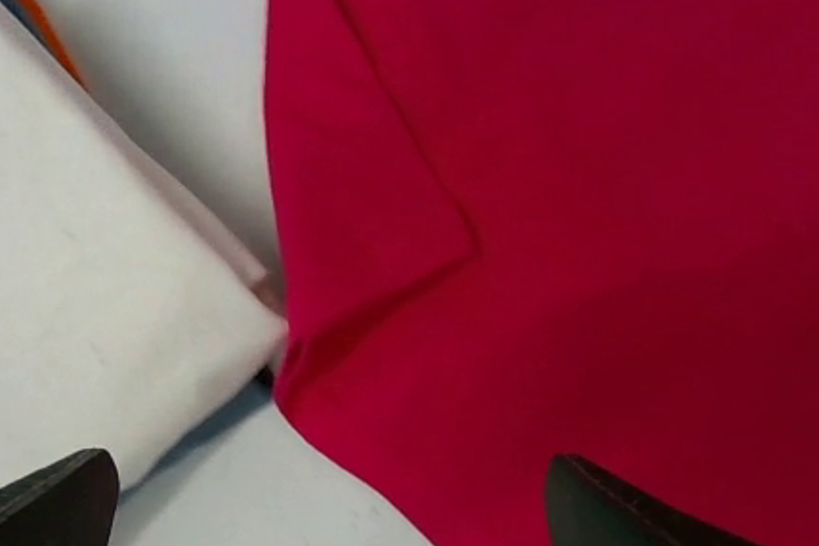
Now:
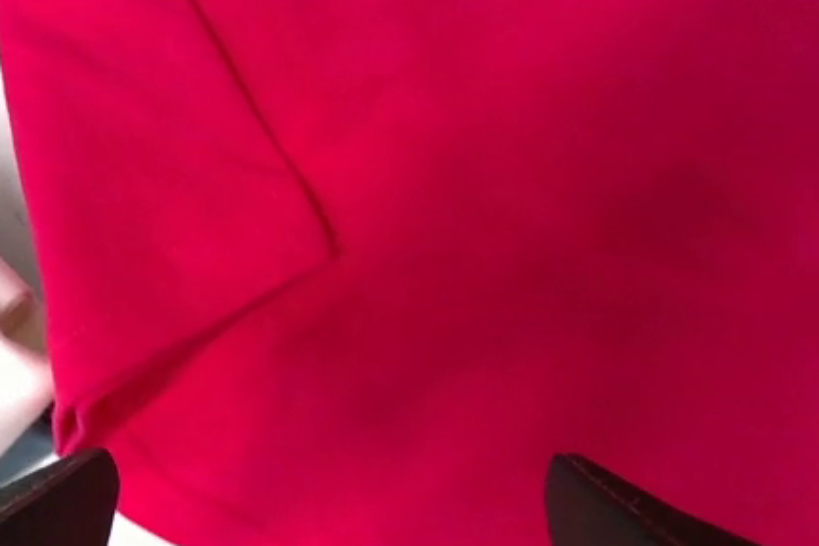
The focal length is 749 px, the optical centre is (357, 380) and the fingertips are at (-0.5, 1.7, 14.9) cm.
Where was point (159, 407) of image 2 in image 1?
[347, 361]
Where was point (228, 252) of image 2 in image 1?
[403, 248]
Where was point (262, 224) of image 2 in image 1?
[426, 229]
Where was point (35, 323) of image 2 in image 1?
[276, 290]
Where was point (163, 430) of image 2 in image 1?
[348, 378]
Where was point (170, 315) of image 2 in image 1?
[365, 288]
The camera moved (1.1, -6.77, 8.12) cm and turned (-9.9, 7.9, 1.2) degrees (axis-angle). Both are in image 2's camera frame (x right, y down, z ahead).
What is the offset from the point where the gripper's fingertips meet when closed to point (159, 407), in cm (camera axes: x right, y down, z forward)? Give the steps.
Same point in image 1: (347, 361)
Lens distortion: small
Corrected for the turn = (347, 361) rotated by (9.9, -7.9, -1.2) degrees = (240, 230)
Shift in y = 230 - 407 = -177 px
Pixels from centre = 230 - 380 = -150 px
Depth = (focal length * move down - pixels from centre * move ahead) / shift = (749 * (-6.77) - (-150) * 8.12) / (-177) = (-5070.73 - (-1218)) / (-177) = -3852.73 / (-177) = 21.8 cm
Right of the camera = (x - centre x) * depth / focal length = (159 - 357) * 21.8 / 749 = -5.8 cm
Down from the camera = (y - centre y) * depth / focal length = (407 - 380) * 21.8 / 749 = 0.8 cm
Offset = (right, down, depth) - fingertips = (-5.8, 0.8, 21.8) - (-0.5, 1.7, 14.9) = (-5.3, -0.9, 6.9) cm
Between the fingers? no
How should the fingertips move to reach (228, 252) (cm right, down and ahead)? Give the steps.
Same point in image 1: (403, 248)
Lens distortion: small
Corrected for the turn = (403, 248) rotated by (9.9, -7.9, -1.2) degrees = (295, 109)
Shift in y = 109 - 252 = -143 px
Pixels from centre = 109 - 380 = -271 px
Depth = (focal length * move down - pixels from centre * move ahead) / shift = (749 * (-6.77) - (-271) * 8.12) / (-143) = (-5070.73 - (-2200.52)) / (-143) = -2870.21 / (-143) = 20.1 cm
Right of the camera = (x - centre x) * depth / focal length = (228 - 357) * 20.1 / 749 = -3.5 cm
Down from the camera = (y - centre y) * depth / focal length = (252 - 380) * 20.1 / 749 = -3.4 cm
Offset = (right, down, depth) - fingertips = (-3.5, -3.4, 20.1) - (-0.5, 1.7, 14.9) = (-3.0, -5.1, 5.2) cm
Between the fingers? no
